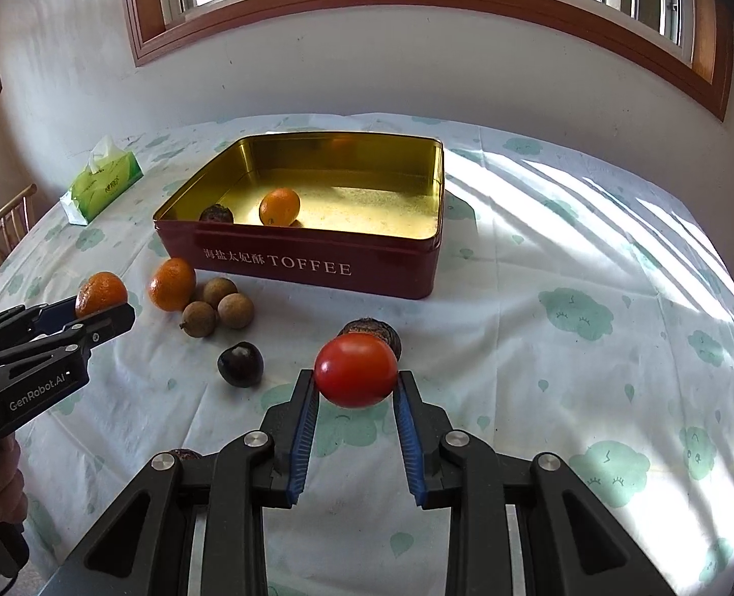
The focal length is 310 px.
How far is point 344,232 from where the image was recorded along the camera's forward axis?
0.18 m

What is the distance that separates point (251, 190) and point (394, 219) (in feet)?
0.56

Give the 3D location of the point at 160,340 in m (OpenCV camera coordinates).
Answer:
(-0.154, 0.032, 0.196)

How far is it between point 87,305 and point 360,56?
0.63 metres

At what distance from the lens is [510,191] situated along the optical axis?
311 millimetres

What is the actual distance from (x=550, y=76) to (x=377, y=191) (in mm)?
477

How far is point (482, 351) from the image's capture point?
0.611ft

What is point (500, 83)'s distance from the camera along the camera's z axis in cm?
46.0

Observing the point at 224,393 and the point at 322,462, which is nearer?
the point at 322,462

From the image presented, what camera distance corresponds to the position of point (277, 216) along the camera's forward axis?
0.817ft

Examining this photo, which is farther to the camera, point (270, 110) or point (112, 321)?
point (270, 110)

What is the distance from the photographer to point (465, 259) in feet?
0.79

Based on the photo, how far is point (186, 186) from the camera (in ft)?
0.82

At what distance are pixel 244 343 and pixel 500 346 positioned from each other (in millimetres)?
159

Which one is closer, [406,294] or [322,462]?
[322,462]

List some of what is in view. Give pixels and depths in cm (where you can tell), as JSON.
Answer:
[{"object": "red tomato", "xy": [356, 369], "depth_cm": 10.6}, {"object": "wooden chair", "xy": [9, 219]}]

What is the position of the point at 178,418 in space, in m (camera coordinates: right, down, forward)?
(-0.116, 0.075, 0.157)

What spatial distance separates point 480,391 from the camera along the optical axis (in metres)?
0.17
